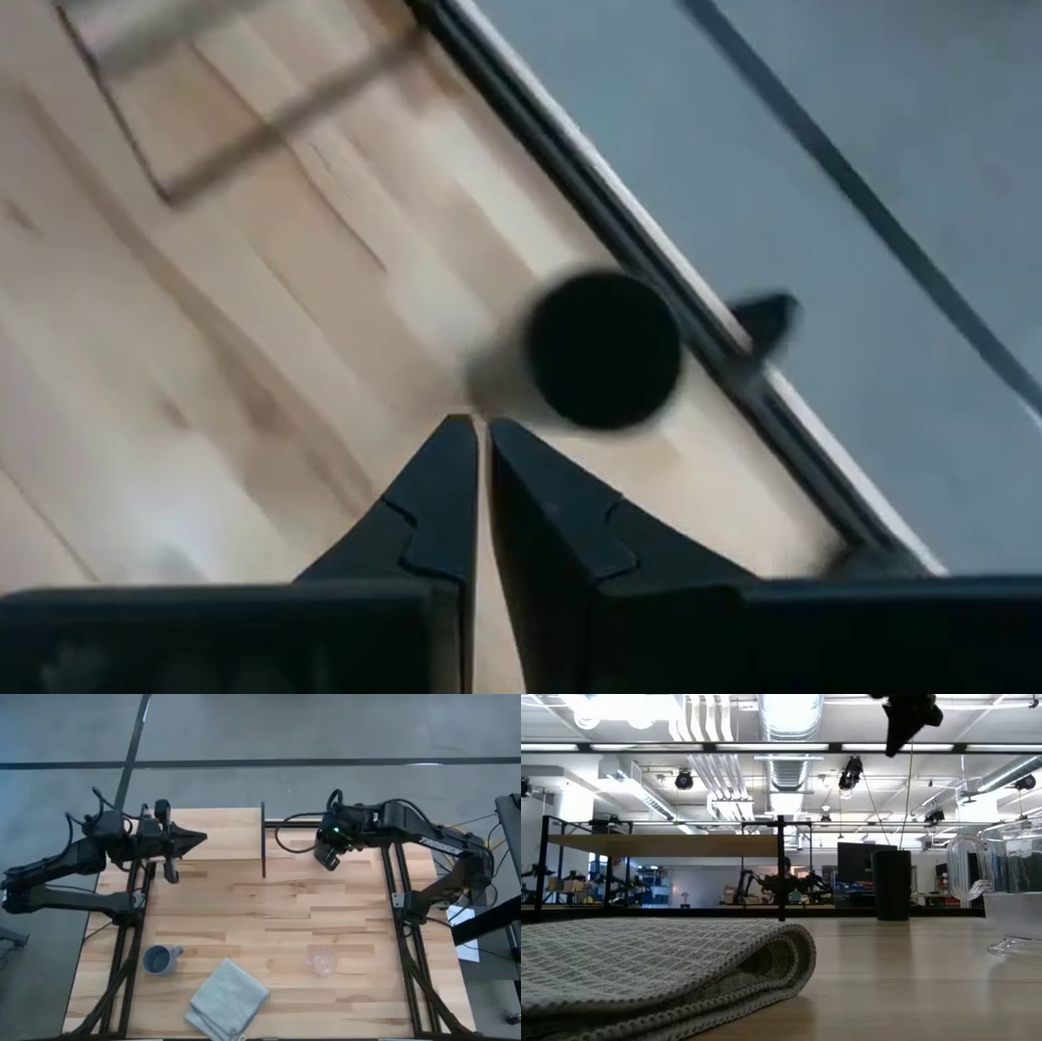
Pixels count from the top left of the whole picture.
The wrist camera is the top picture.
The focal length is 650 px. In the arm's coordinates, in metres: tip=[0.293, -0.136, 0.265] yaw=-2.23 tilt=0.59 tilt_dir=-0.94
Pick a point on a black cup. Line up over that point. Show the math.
Black cup: at (601, 348)
Spot straight below the gripper: (365, 456)
Gap right in the picture: about 0.109 m
Gap up in the picture: about 0.052 m
Picture right, in the arm's axes = (cos(yaw), sin(yaw)) = (cos(-2.23), sin(-2.23)) = (-0.612, -0.790)
Picture up, in the arm's axes = (-sin(yaw), cos(yaw)) = (0.790, -0.612)
Move = gap right * picture right + gap up * picture up = 0.109 * (-0.612, -0.790) + 0.052 * (0.790, -0.612) = (-0.026, -0.118) m
Target = tip + move = (0.293, -0.136) + (-0.026, -0.118) = (0.267, -0.254) m
Distance to move = sqrt((-0.026)^2 + (-0.118)^2) = 0.121 m
Lined up before moving (within 0.02 m)? 0.121 >= 0.02, so no
